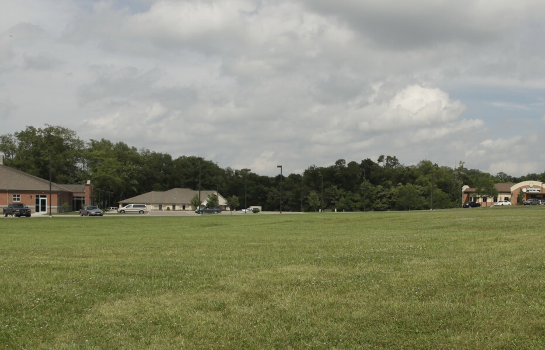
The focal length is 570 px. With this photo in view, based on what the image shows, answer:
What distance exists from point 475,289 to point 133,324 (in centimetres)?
646

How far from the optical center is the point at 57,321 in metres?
10.6

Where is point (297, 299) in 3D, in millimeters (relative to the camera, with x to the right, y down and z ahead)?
(535, 2484, 11223)

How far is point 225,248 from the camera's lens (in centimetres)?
2160

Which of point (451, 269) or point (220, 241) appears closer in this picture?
point (451, 269)

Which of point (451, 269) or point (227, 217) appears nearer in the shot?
point (451, 269)

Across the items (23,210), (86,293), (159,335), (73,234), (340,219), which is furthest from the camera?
(23,210)

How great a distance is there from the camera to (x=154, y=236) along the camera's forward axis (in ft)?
103

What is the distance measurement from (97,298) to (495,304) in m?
7.93

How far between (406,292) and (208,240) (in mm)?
16535

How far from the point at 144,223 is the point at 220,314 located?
41.7 meters

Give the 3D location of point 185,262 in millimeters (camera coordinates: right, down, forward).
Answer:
(-2459, 2618, 17160)

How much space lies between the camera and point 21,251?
2216 centimetres

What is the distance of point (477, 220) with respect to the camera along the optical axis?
3574cm

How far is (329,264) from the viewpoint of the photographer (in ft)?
49.9

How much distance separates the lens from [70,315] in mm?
10947

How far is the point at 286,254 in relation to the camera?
18.3 meters

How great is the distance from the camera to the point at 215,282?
13443mm

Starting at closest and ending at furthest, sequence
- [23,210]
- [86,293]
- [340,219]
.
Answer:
[86,293], [340,219], [23,210]

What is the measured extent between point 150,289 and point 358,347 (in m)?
6.11

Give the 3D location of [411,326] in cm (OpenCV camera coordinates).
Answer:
(227, 249, 899)

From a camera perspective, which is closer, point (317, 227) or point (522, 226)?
point (522, 226)

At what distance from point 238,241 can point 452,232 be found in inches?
385
